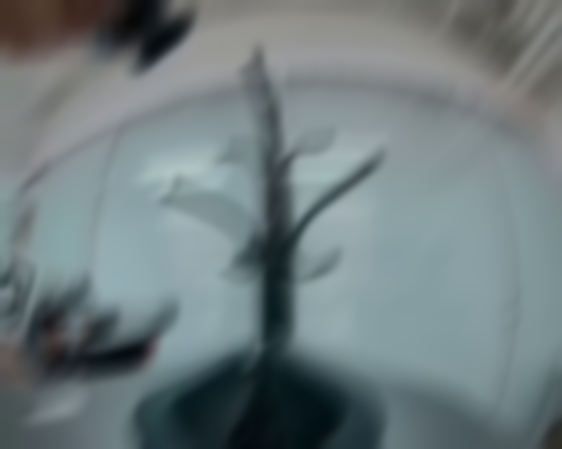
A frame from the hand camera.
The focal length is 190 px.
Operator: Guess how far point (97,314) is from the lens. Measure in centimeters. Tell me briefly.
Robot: Somewhere near 11.7 centimetres.
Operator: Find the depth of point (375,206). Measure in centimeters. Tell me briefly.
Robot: Point (375,206) sits about 79.7 centimetres away.
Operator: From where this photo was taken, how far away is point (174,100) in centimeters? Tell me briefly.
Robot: 118.3 centimetres.
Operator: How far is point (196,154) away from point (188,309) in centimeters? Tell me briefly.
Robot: It's about 82.1 centimetres.
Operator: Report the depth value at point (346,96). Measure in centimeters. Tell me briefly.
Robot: That's 101.5 centimetres.
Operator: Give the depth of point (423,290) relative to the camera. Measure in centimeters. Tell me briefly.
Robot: Close to 67.6 centimetres.
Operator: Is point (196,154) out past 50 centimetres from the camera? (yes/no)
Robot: Yes.
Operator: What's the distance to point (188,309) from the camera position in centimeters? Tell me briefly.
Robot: 74.4 centimetres or so.
